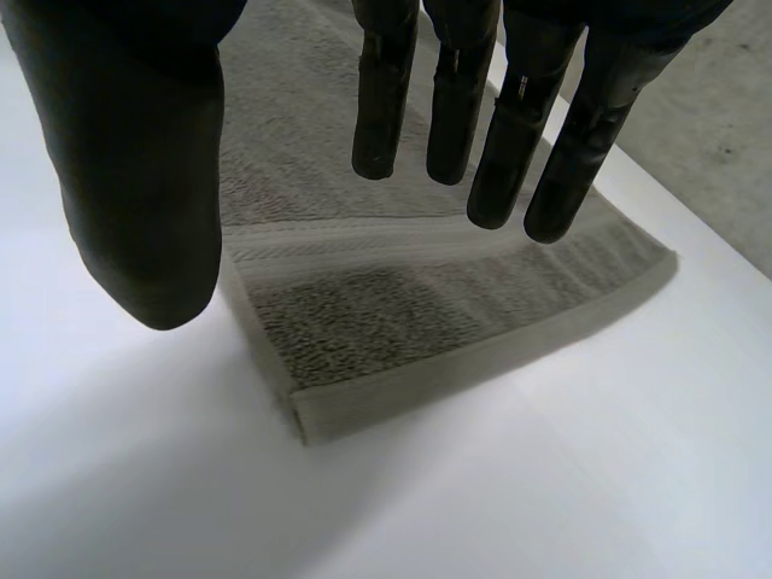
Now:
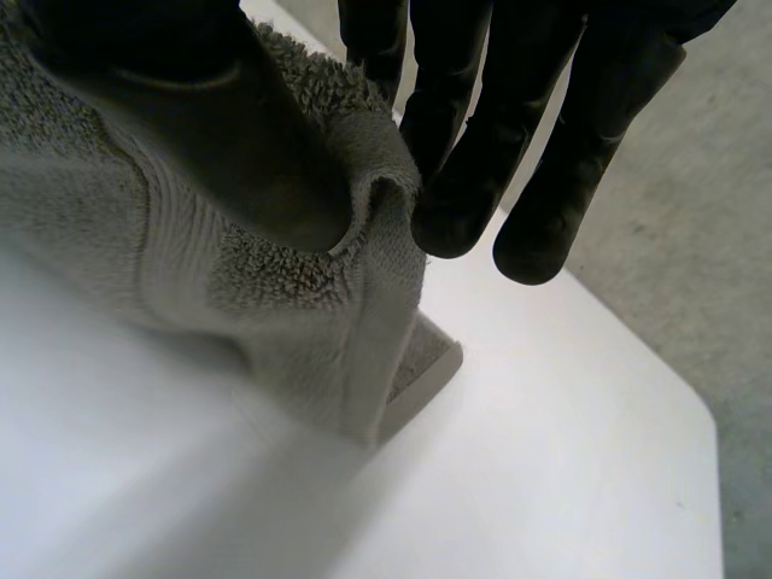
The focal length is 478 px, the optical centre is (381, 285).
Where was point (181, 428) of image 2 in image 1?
[505, 445]
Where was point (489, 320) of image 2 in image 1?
[740, 346]
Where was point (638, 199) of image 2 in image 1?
out of view
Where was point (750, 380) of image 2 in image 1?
out of view
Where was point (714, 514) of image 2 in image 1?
out of view
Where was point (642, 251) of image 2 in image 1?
out of view
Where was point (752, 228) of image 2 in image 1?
out of view
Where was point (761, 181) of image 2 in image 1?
out of view
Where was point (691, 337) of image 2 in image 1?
out of view
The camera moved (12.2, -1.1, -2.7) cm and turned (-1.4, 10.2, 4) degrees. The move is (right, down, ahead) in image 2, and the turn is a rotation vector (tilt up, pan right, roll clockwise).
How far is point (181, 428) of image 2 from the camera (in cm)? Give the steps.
Match in image 1: (505, 445)
Lens distortion: small
Without the rotation = (505, 445) rotated by (1.4, -10.2, -4) degrees = (427, 422)
Parallax in x = 427 − 181 = 246 px
Pixels from centre = 427 − 381 = 46 px
Depth = (focal length × move right − pixels from centre × move ahead) ÷ parallax = (478 × 12.2 − 46 × (-2.7)) ÷ 246 = (5831.6 − (-124.2)) ÷ 246 = 5955.8 ÷ 246 = 24.2 cm
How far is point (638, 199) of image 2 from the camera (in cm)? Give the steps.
Match in image 1: out of view, so can't triangulate
Depth ≈ 61.1 cm
